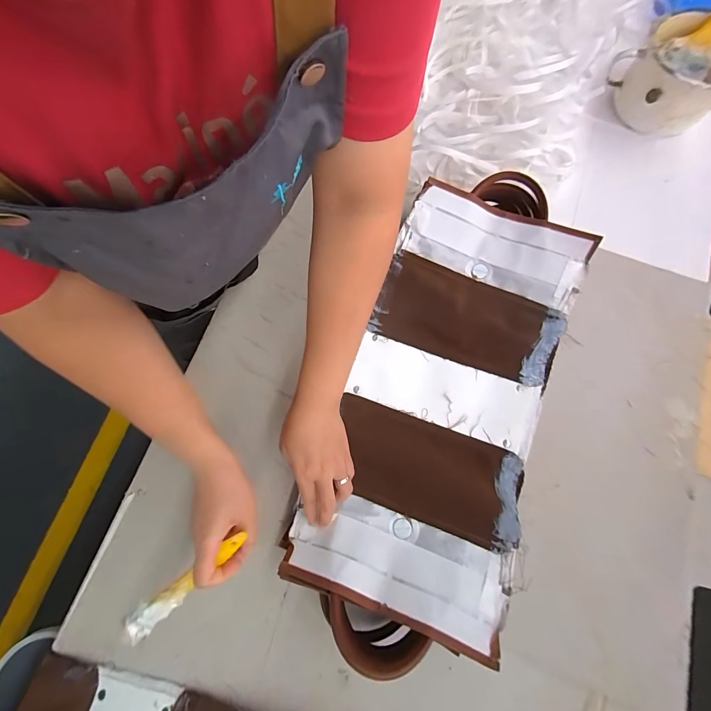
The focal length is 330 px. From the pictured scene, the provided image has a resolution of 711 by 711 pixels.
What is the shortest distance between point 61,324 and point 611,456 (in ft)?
1.930

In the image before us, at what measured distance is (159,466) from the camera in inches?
16.23

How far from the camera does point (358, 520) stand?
37.0cm

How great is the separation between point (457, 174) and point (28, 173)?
53.1 centimetres

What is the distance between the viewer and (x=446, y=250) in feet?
1.426

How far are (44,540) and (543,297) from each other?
164.3cm

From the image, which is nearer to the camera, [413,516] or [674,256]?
[413,516]

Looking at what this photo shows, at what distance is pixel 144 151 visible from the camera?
16.3cm

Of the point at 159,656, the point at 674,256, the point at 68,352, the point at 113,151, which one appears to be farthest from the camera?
the point at 674,256

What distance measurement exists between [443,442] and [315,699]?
313 mm

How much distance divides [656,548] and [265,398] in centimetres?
50.9

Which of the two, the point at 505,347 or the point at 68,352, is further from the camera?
the point at 505,347

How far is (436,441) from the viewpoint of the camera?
16.09 inches

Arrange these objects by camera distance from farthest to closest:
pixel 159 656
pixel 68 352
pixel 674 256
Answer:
pixel 674 256
pixel 159 656
pixel 68 352

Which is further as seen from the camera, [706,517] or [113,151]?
[706,517]

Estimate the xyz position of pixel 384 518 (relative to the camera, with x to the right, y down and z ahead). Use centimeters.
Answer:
(3.3, 18.7, 37.4)

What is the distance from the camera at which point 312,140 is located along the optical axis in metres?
0.202

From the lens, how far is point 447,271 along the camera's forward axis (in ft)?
1.431

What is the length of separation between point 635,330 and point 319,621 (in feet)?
1.838

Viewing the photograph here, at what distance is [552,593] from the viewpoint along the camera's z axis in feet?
1.278

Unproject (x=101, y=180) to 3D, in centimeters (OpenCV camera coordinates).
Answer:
(-12.5, -8.6, 15.9)

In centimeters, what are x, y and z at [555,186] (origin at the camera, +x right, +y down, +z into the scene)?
(32.3, -27.3, 52.5)

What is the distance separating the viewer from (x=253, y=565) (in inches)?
15.21
